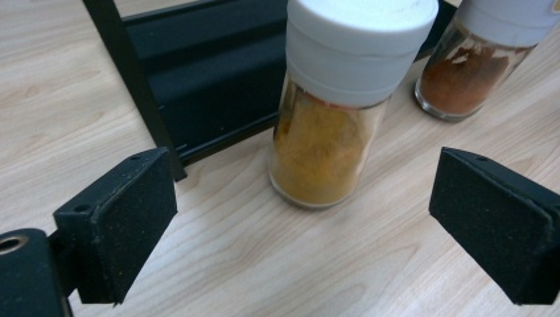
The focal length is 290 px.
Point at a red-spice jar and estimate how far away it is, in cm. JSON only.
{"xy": [497, 29], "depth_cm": 18.9}
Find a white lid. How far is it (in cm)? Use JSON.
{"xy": [354, 40], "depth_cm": 10.0}
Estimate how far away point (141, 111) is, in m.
0.15
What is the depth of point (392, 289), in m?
0.18
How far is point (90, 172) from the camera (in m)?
0.21
